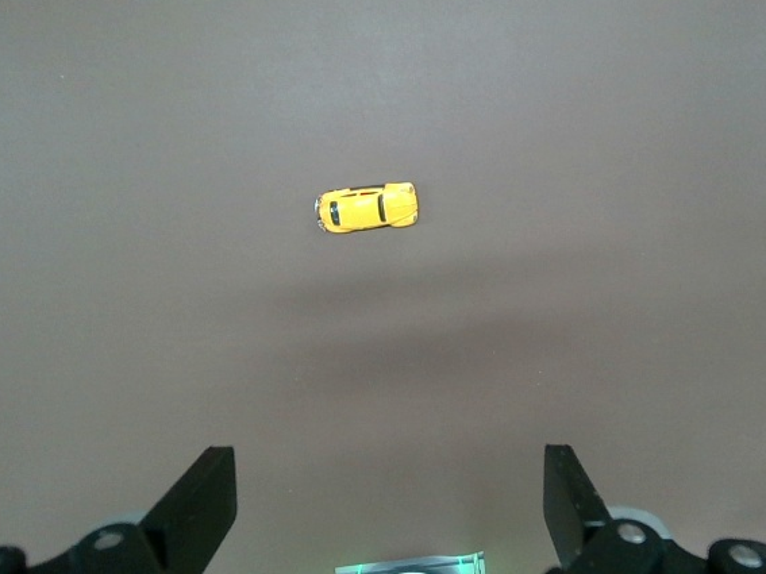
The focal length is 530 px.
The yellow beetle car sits 0.411 m from the gripper's fingertips.
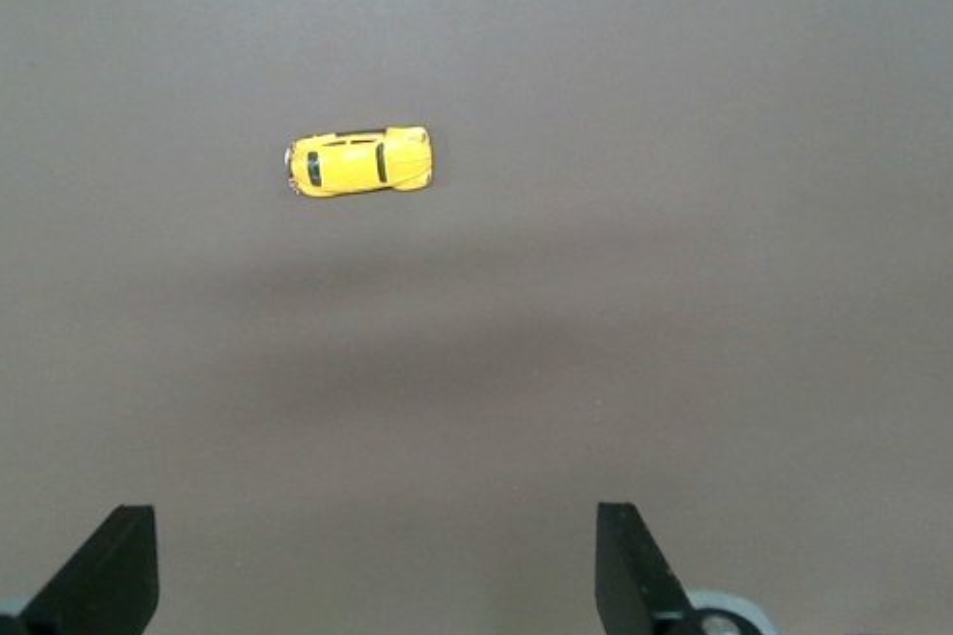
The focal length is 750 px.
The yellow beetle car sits 0.407 m from the gripper's fingertips.
